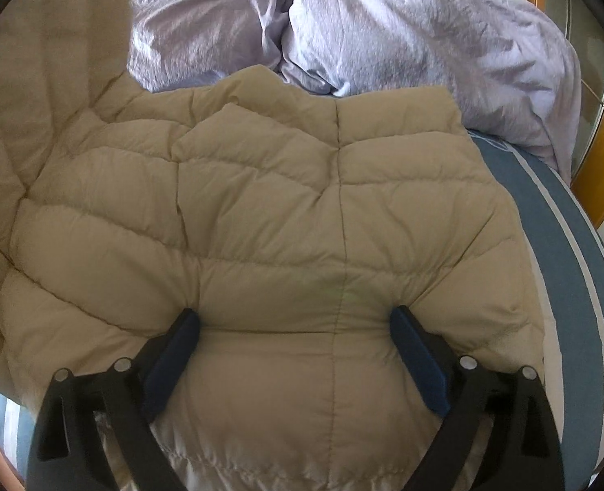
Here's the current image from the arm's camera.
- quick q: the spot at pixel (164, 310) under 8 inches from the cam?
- yes
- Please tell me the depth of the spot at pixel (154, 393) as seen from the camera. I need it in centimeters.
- From where the picture was taken, the spot at pixel (154, 393) is about 6.3 centimeters away.
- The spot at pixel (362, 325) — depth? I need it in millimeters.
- In camera coordinates, the spot at pixel (362, 325) has a depth of 109 millimeters.
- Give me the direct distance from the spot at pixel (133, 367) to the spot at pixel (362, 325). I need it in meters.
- distance from the spot at pixel (133, 367) to the spot at pixel (362, 325) is roughly 0.096 meters
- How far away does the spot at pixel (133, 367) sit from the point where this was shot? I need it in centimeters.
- The distance from the camera to the spot at pixel (133, 367) is 6.3 centimeters.
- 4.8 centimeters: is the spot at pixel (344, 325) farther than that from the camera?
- yes
